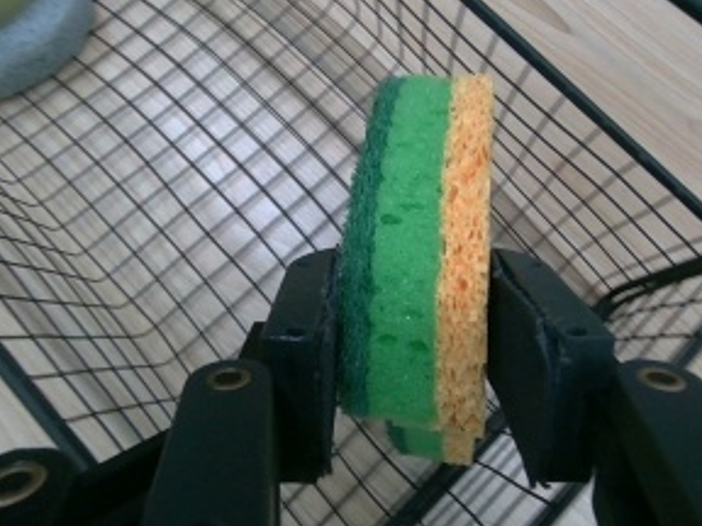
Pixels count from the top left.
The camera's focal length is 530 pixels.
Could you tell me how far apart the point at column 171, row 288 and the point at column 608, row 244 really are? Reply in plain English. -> I get 16.6 centimeters.
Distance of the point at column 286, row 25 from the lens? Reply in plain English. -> Maybe 22.5 centimeters.
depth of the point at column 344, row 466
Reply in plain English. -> About 18.1 centimeters from the camera.
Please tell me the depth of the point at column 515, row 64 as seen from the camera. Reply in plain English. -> About 22.0 centimeters from the camera.
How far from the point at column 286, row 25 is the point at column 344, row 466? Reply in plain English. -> My estimate is 17.8 centimeters.
